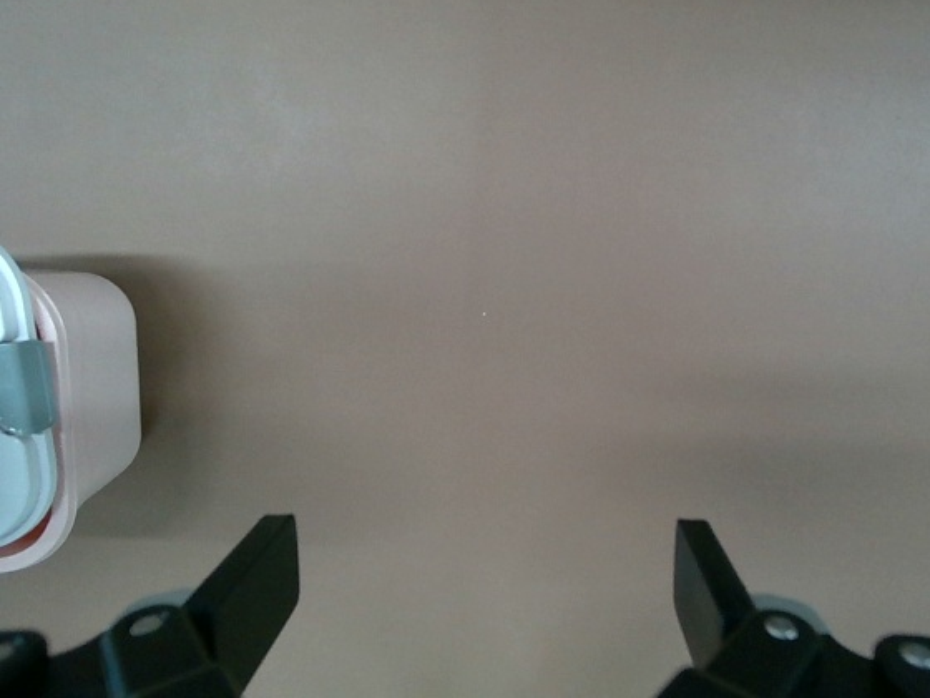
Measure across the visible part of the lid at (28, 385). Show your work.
Physical size ~ 17.7 cm
Edge pixels: (28, 293), (28, 532)
Apparent size = 532 - 293 = 239 px
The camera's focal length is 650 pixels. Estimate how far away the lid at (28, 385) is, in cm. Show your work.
Depth = focal length * physical size / apparent size = 650 * 17.7 / 239 = 48.1 cm
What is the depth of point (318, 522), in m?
0.622
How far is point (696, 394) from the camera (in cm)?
60.9
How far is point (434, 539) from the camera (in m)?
0.625
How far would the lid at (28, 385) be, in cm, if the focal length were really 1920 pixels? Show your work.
Depth = focal length * physical size / apparent size = 1920 * 17.7 / 239 = 142.2 cm
